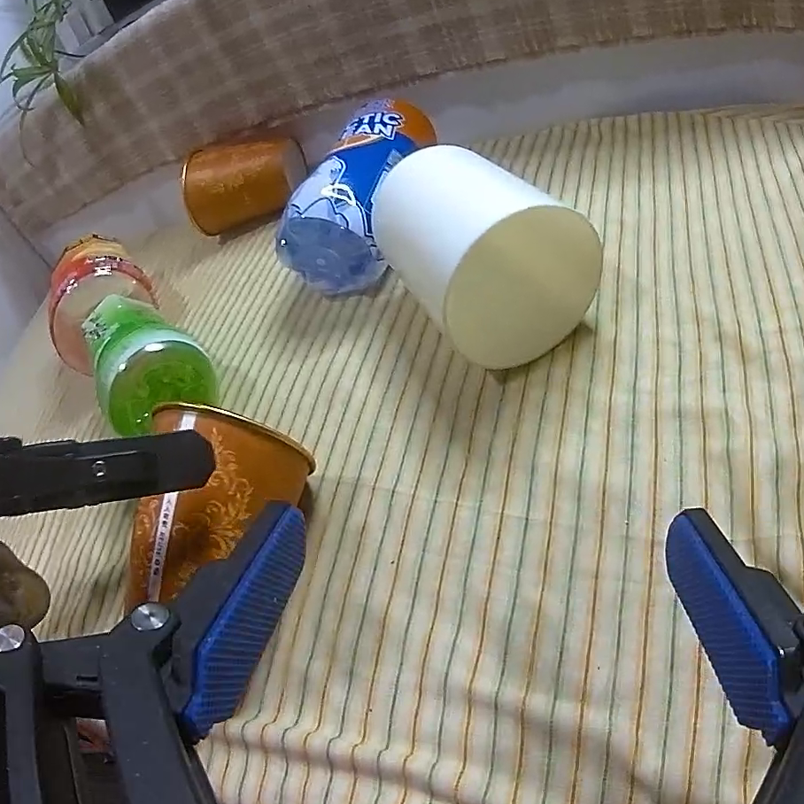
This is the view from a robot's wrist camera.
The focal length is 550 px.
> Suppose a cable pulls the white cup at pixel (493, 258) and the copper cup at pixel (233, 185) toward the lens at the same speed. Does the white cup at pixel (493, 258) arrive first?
Yes
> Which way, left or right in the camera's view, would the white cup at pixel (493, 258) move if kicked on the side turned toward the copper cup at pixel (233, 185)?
Right
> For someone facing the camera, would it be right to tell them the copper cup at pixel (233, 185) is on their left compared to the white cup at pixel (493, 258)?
No
